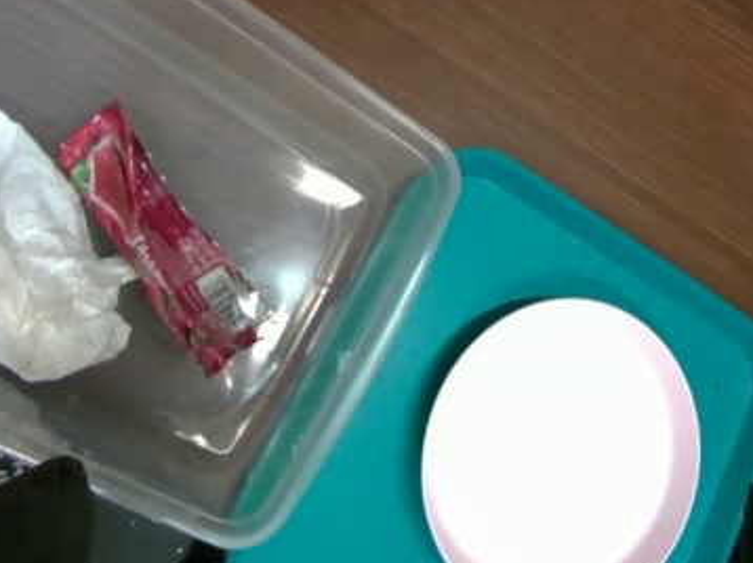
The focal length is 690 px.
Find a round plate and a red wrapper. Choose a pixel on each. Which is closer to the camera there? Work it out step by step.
Round plate: at (558, 459), depth: about 41.5 cm
Red wrapper: at (158, 242), depth: about 32.0 cm
Comparison: 32.0 < 41.5
Answer: red wrapper
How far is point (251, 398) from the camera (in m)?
0.357
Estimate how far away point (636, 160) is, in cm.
45.4
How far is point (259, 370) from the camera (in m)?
0.360
